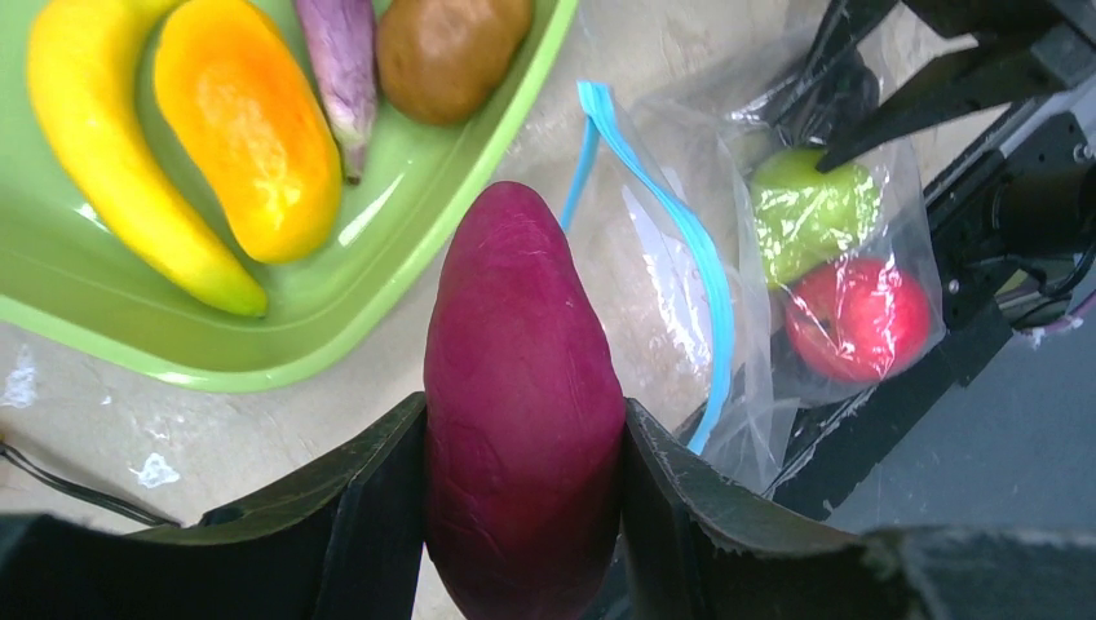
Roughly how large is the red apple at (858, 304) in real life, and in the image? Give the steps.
Physical size ≈ 7.2 cm
Opposite edges: (858, 258), (858, 381)
Size in the image = 381 − 258 = 123 px
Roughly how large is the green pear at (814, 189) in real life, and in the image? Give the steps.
Physical size ≈ 6.7 cm
Opposite edges: (807, 149), (827, 262)
Size in the image = √((827 − 807)² + (262 − 149)²) = 115 px
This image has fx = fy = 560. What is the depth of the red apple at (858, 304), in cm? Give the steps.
Depth = focal length × physical size ÷ size in the image = 560 × 7.2 ÷ 123 = 32.8 cm
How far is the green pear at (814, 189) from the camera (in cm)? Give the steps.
Depth = focal length × physical size ÷ size in the image = 560 × 6.7 ÷ 115 = 32.6 cm
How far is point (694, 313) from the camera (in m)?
0.359
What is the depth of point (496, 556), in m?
0.108
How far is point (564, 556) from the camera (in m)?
0.110
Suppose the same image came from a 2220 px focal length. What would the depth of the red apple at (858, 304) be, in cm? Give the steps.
Depth = focal length × physical size ÷ size in the image = 2220 × 7.2 ÷ 123 = 130.0 cm
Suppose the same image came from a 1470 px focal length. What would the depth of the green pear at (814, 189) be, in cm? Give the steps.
Depth = focal length × physical size ÷ size in the image = 1470 × 6.7 ÷ 115 = 85.6 cm
